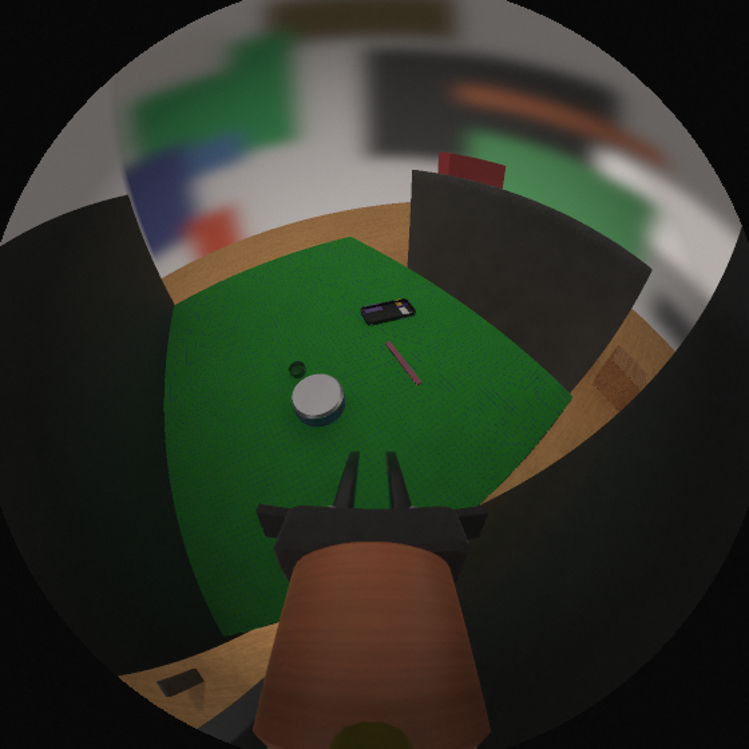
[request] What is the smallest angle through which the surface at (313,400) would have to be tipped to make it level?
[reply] 0°
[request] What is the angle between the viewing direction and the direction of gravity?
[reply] 39°
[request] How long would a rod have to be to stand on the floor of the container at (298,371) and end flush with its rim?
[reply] 1.0cm
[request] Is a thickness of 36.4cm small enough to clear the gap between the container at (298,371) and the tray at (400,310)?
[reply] No
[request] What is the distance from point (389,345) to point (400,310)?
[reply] 12.1cm
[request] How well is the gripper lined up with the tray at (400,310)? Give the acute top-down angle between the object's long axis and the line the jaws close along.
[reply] 20°
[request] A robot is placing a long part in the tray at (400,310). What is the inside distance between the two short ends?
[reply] 11.2cm
